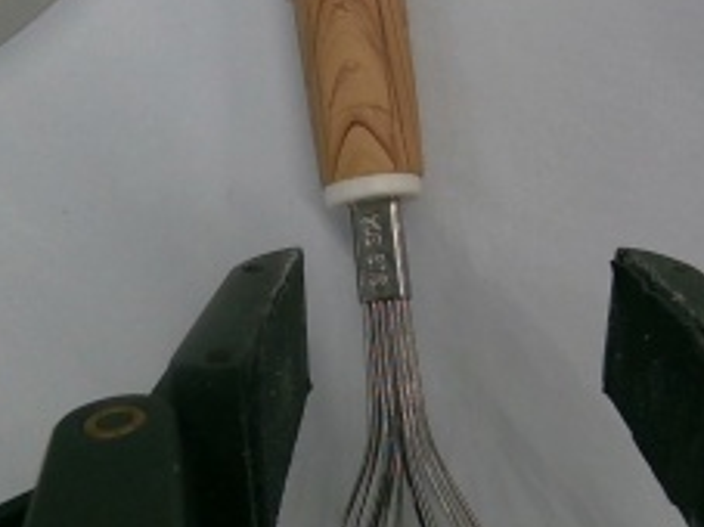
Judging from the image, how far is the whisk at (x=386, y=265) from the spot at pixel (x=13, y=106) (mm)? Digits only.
93
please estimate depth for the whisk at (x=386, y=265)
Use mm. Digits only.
136
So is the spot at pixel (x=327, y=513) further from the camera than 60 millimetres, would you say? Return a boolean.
true
